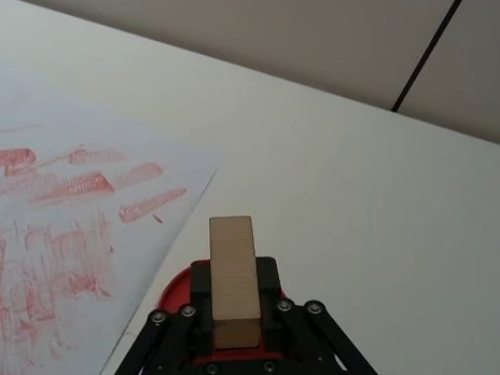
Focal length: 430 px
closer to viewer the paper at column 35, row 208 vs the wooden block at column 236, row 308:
The wooden block.
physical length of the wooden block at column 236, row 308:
5.1 cm.
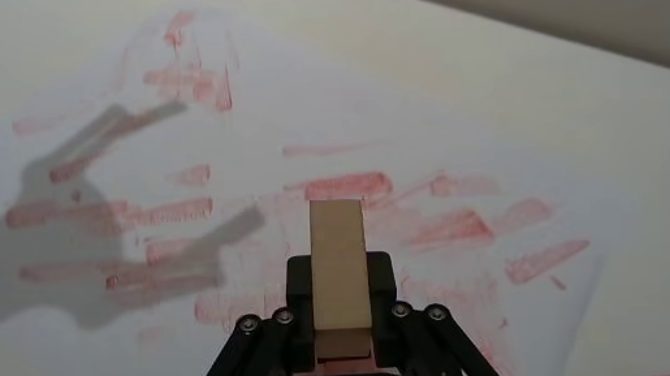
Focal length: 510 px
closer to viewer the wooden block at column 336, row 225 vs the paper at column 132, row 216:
The wooden block.
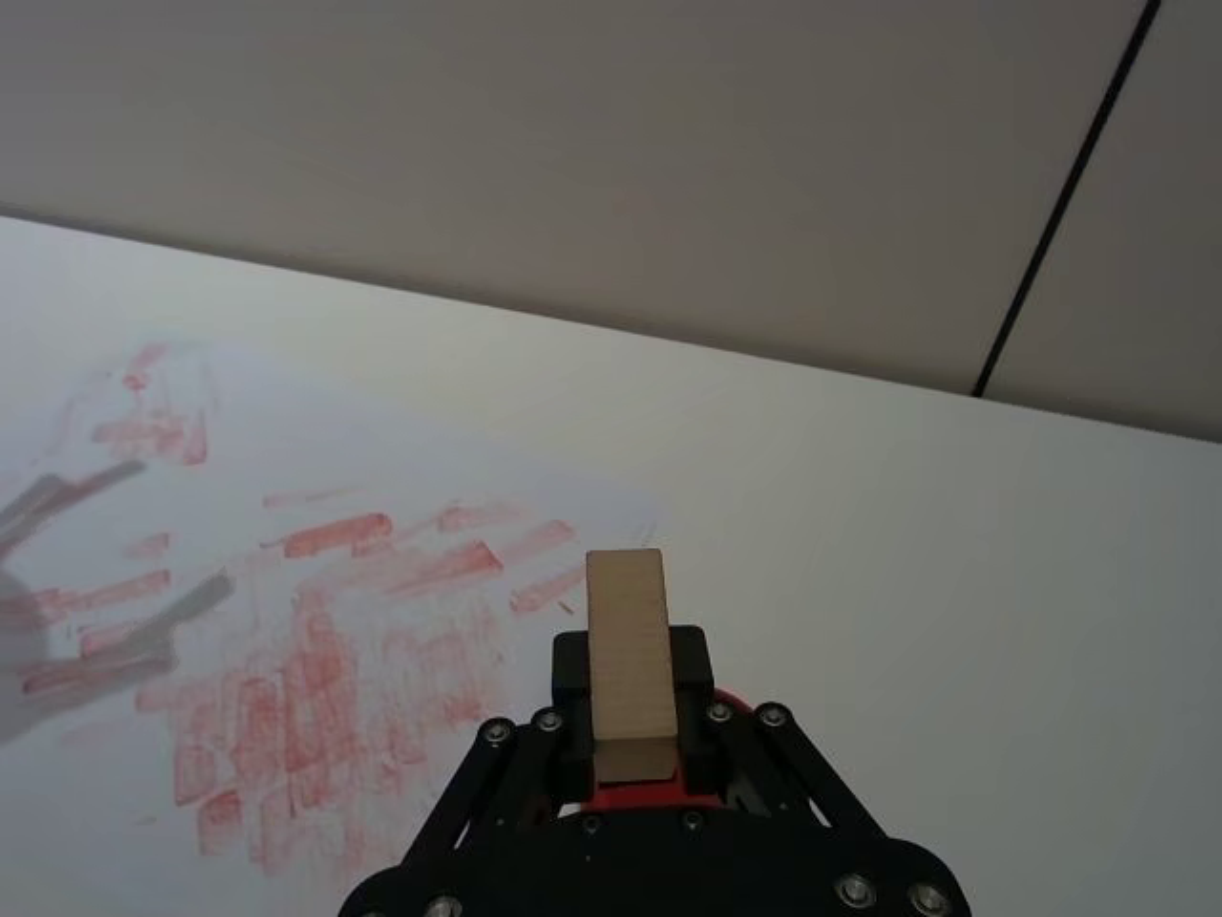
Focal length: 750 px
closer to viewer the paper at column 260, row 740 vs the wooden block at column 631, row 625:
The wooden block.
